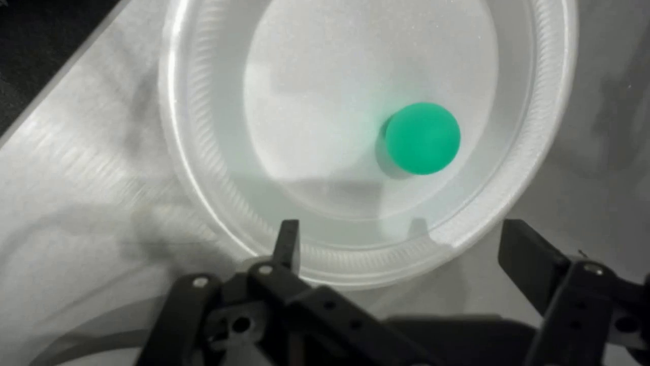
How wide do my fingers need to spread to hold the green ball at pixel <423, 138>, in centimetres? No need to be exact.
4 centimetres
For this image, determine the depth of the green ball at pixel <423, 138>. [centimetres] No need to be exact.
19 centimetres
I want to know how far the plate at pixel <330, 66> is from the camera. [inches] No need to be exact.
8 inches
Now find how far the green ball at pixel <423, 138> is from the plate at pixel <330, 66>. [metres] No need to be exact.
0.06 metres
